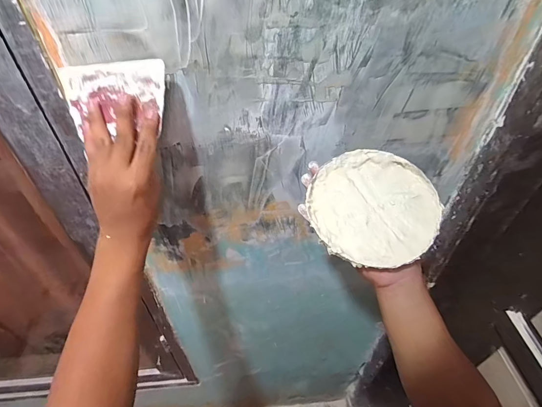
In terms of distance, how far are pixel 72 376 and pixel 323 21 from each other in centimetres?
46.3

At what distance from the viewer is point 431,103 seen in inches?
16.98

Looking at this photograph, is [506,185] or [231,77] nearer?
[231,77]

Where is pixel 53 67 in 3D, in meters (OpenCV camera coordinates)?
(-0.251, -0.157, 0.366)

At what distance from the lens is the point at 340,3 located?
1.118 feet

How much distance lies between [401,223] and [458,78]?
20.8 cm

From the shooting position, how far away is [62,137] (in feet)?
1.42

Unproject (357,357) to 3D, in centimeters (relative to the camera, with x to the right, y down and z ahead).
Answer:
(28.8, 51.3, 105.4)

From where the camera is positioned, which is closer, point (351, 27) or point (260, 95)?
point (351, 27)

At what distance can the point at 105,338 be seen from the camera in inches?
13.66

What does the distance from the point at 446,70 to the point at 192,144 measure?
34.5 cm

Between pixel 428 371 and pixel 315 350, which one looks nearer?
pixel 428 371

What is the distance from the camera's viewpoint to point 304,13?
34.6cm

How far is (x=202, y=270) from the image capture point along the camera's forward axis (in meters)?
0.65

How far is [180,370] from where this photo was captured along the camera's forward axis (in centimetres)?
101.1

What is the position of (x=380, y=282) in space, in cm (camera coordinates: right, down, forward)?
(12.6, 9.1, 36.4)

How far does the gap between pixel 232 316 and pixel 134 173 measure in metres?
0.54

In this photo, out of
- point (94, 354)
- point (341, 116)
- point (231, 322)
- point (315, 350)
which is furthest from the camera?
point (315, 350)

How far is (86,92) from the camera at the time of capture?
1.208 ft

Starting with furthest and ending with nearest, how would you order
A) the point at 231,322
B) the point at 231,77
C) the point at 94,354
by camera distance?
1. the point at 231,322
2. the point at 231,77
3. the point at 94,354

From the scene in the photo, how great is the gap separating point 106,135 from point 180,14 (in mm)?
156

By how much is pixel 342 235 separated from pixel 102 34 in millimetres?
346

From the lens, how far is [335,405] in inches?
53.52
